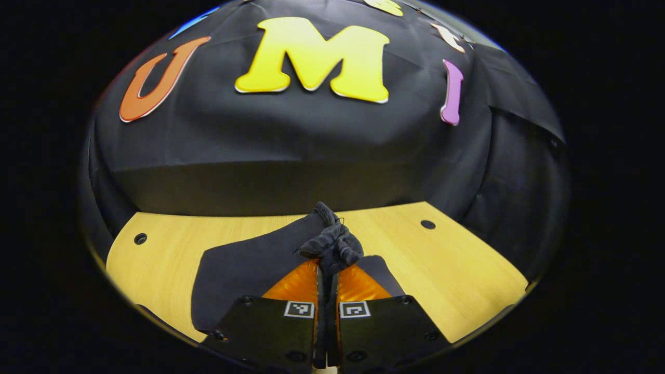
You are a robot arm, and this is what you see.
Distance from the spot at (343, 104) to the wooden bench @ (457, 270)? 19.7 inches
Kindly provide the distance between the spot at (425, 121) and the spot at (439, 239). 15.3 inches
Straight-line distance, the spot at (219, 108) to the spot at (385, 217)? 20.3 inches
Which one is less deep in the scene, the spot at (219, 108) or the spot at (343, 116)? the spot at (219, 108)
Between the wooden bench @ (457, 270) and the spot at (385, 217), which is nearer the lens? the wooden bench @ (457, 270)
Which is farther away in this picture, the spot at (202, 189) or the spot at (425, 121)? the spot at (425, 121)
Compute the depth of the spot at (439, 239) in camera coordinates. 14.5 inches
